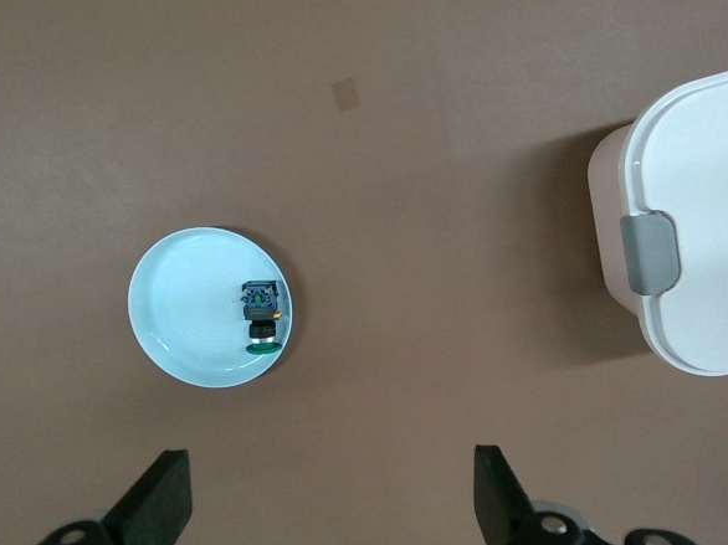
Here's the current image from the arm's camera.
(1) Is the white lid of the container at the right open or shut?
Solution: The white lid is shut.
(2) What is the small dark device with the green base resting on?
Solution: It is resting on the light-blue plate.
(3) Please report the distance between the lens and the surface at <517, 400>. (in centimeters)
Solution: 55.9 cm
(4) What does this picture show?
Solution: Seen from above, a brown surface holds a light-blue plate with a small dark device on it and a pink container with a white top, with two black gripper parts at the bottom edge.
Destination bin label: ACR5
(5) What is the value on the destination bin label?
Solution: The destination bin label is ACR5.
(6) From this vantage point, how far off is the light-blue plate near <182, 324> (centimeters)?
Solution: 55.4 cm
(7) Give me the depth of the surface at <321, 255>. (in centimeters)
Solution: 53.4 cm
